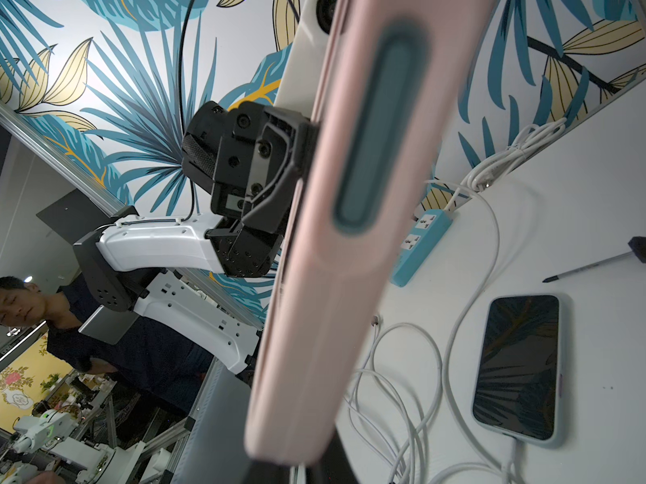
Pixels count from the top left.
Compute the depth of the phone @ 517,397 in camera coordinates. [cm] roughly 27.3 cm
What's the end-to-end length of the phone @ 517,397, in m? roughly 0.148 m
